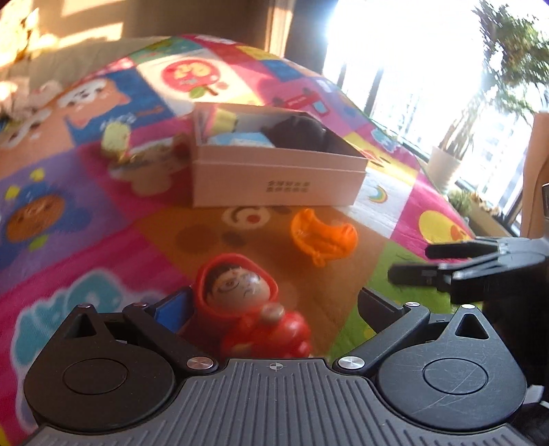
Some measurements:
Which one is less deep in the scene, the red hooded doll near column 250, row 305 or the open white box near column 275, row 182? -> the red hooded doll
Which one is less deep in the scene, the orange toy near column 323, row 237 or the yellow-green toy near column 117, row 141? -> the orange toy
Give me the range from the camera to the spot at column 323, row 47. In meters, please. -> 1.065 meters
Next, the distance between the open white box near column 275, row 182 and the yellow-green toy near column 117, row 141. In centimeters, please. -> 22.9 centimeters
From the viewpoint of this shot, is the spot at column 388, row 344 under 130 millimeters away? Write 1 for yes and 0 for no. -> 1
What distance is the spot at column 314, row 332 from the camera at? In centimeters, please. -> 17.0 centimeters
